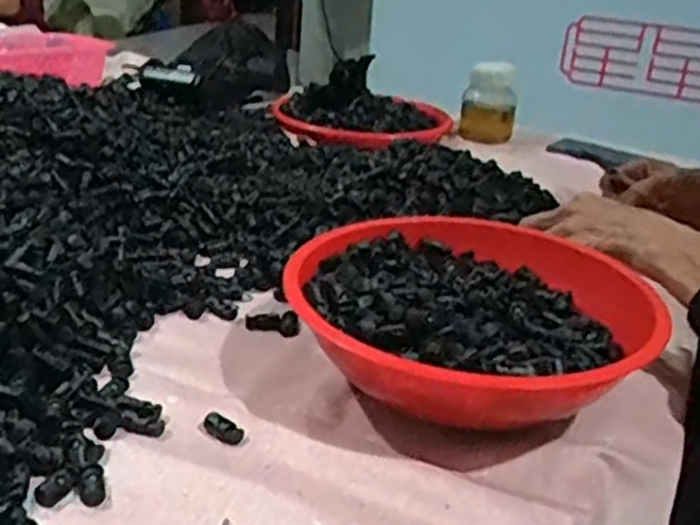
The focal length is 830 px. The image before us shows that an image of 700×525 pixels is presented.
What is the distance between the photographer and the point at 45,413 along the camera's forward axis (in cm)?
49.4

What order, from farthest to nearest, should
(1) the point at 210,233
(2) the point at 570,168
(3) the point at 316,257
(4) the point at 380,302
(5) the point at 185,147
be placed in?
(2) the point at 570,168 → (5) the point at 185,147 → (1) the point at 210,233 → (3) the point at 316,257 → (4) the point at 380,302

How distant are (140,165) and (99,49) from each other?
50.3 centimetres

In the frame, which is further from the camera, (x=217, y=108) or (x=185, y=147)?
(x=217, y=108)

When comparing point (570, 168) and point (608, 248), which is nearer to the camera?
point (608, 248)

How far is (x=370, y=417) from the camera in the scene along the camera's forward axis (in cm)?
54.1

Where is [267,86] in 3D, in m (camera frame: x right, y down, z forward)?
(-0.132, -0.279, 1.316)

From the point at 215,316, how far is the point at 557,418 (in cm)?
27.5

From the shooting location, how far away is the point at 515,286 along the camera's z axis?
1.977 feet

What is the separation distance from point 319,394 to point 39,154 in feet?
1.15

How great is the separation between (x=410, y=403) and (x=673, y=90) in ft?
5.72

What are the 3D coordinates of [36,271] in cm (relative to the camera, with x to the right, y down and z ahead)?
(-21.7, 0.6, 56.6)

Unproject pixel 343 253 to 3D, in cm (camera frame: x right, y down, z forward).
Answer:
(-0.5, -0.7, 60.5)

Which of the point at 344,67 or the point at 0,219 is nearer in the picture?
the point at 0,219

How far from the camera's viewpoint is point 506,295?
1.927 ft

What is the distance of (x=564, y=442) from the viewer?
1.690 feet

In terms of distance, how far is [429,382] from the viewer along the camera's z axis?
0.47 m

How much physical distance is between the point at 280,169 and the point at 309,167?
1.22 inches

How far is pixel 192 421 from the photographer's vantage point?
52.1cm

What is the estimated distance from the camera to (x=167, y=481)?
0.47m

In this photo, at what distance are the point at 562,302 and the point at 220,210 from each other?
34.2 cm

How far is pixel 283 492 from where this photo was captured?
461 millimetres

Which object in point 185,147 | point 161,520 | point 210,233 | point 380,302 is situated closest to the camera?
point 161,520
